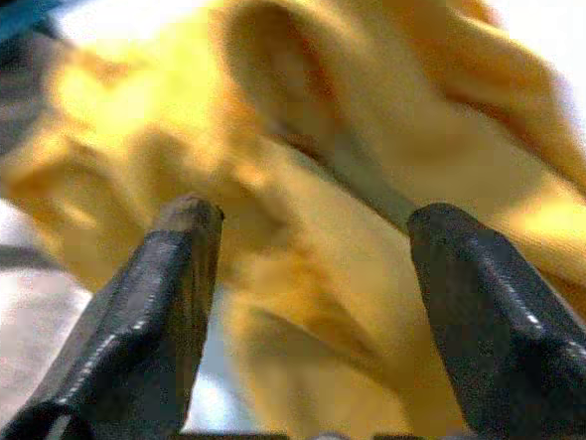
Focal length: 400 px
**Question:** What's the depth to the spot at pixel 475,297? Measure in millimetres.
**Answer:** 69 mm

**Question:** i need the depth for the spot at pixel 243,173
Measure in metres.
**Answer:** 0.115 m

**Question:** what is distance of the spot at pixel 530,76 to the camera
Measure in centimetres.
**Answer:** 11.1 cm

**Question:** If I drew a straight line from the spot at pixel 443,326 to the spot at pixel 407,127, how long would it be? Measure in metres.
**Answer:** 0.057 m

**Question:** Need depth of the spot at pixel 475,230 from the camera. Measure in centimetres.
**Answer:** 7.7 cm

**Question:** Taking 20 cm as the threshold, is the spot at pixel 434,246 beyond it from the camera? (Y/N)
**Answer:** N

